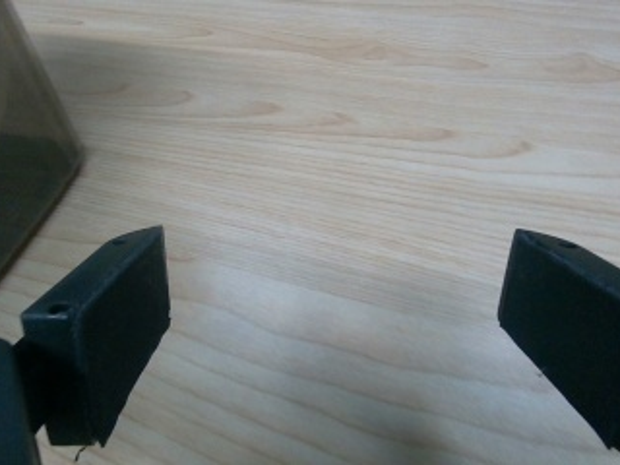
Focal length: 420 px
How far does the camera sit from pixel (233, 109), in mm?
Approximately 215 mm.
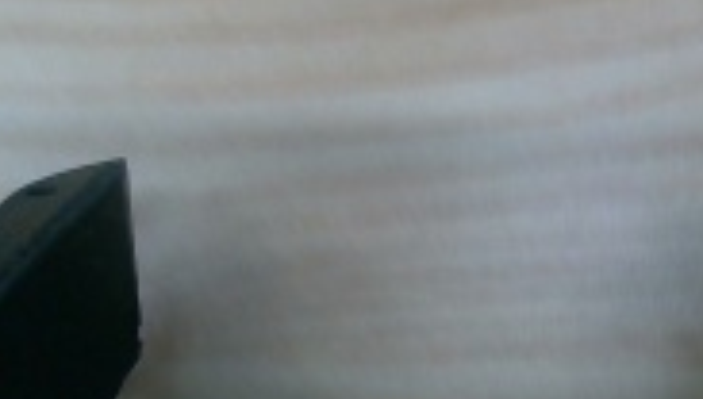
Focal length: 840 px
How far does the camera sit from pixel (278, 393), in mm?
Approximately 104 mm.
